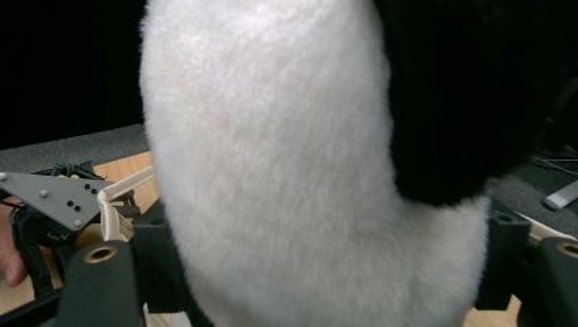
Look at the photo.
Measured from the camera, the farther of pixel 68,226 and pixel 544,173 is pixel 544,173.
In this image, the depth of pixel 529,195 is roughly 142 centimetres.
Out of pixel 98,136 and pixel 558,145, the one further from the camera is pixel 558,145.
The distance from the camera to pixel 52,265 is 28 centimetres.
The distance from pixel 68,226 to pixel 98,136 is 124 centimetres.
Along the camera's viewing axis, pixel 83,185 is 26 centimetres out.
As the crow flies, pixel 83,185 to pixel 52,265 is 8 centimetres.
